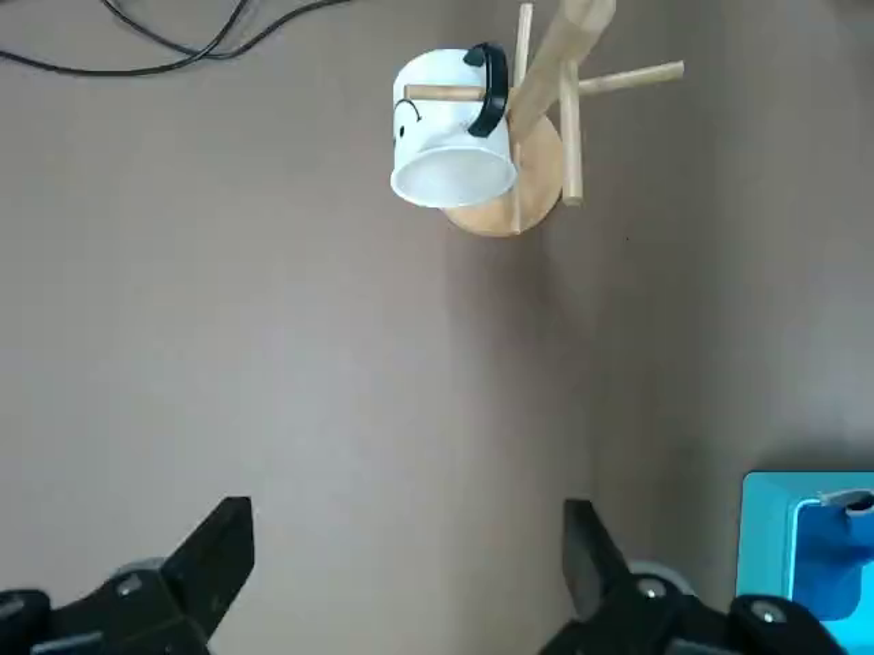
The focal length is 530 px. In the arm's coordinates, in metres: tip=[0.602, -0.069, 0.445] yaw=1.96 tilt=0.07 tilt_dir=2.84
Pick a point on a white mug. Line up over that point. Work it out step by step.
White mug: pixel (454, 163)
Spot straight below the gripper: (421, 351)
Offset right in the picture: about 0.026 m
Offset up in the picture: about 0.159 m
Picture right, in the arm's axes = (cos(yaw), sin(yaw)) = (cos(1.96), sin(1.96)) = (-0.379, 0.925)
Picture up, in the arm's axes = (-sin(yaw), cos(yaw)) = (-0.925, -0.379)
Move = offset right * picture right + offset up * picture up = 0.026 * (-0.379, 0.925) + 0.159 * (-0.925, -0.379) = (-0.157, -0.036) m
New position = tip + move = (0.602, -0.069) + (-0.157, -0.036) = (0.445, -0.105) m
Distance to move = sqrt((-0.157)^2 + (-0.036)^2) = 0.161 m
Lined up to begin with (within 0.02 m)? 0.161 >= 0.02, so no
